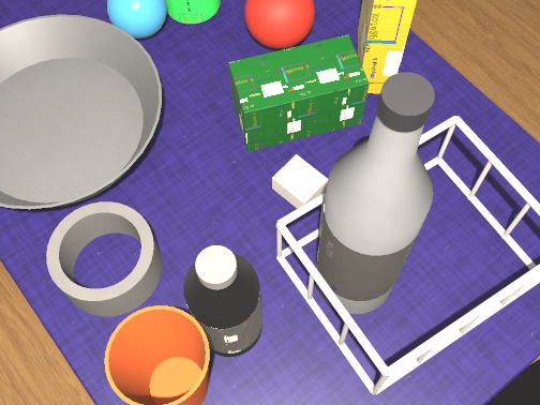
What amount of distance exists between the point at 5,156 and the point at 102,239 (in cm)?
14.7

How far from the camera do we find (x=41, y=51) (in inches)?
29.81

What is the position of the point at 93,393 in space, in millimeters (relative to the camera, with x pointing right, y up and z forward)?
(-160, -174, 600)

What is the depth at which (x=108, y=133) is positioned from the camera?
71.9 cm

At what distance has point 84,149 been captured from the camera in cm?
71.0

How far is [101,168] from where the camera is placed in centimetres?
69.9

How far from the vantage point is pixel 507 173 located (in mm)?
599

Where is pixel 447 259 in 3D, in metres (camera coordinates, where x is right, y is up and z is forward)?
(0.174, -0.056, 0.653)

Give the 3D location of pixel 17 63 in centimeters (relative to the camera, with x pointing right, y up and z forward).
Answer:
(-28.5, 15.7, 75.4)

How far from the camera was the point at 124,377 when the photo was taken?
1.743 ft

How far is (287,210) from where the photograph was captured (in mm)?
679

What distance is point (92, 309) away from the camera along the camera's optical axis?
613mm

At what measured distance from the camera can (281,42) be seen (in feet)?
2.41
